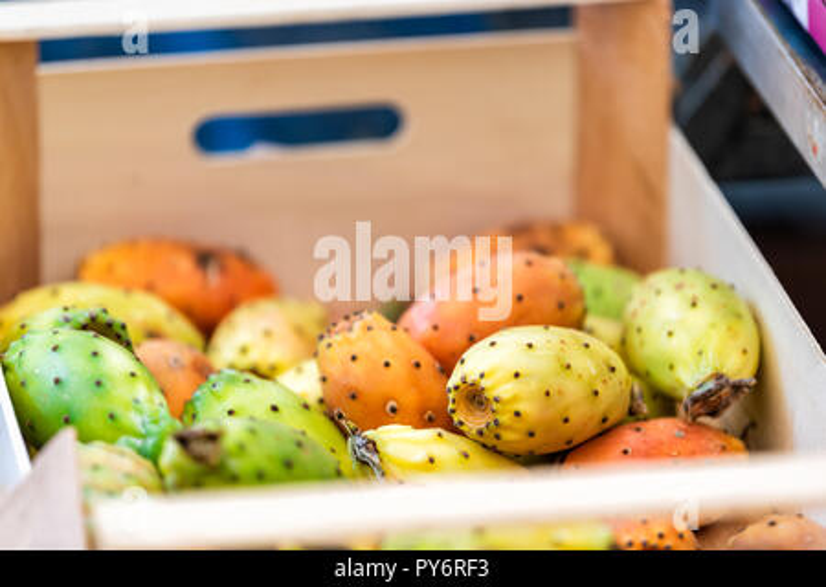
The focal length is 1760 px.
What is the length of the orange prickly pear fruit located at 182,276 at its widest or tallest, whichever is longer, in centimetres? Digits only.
8.2
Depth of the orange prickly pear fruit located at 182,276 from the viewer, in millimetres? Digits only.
740
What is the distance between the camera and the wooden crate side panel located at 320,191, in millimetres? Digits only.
797
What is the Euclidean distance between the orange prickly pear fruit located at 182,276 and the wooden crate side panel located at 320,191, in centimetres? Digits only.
8.8
